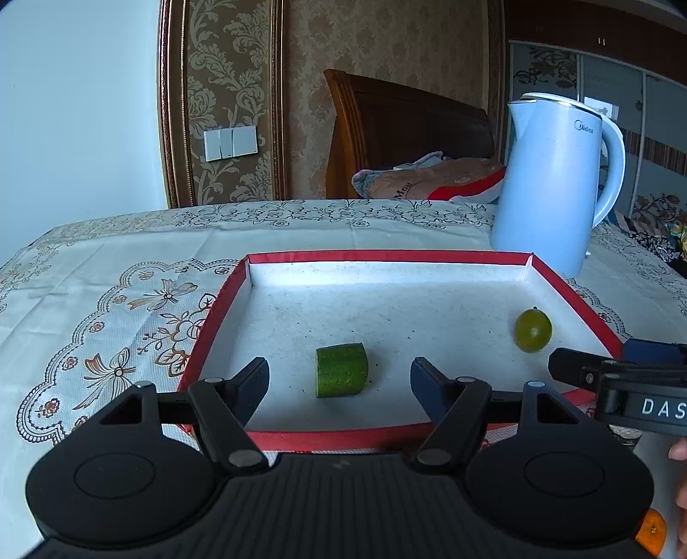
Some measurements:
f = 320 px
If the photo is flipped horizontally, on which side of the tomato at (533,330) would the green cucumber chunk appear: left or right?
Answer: right
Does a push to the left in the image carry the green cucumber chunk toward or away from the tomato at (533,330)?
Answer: away from
